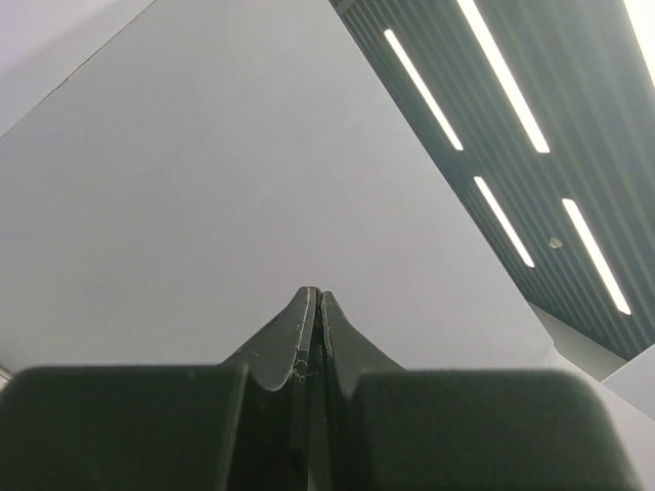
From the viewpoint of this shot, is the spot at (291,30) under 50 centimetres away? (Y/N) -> N
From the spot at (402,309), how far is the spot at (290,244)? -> 32.2 centimetres
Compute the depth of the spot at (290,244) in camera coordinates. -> 88.3 centimetres
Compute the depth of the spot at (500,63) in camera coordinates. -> 319.6 centimetres
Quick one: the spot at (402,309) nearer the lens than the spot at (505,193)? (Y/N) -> Y
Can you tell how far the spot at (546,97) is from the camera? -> 306.4 centimetres
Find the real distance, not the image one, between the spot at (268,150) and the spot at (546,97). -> 307.0 centimetres
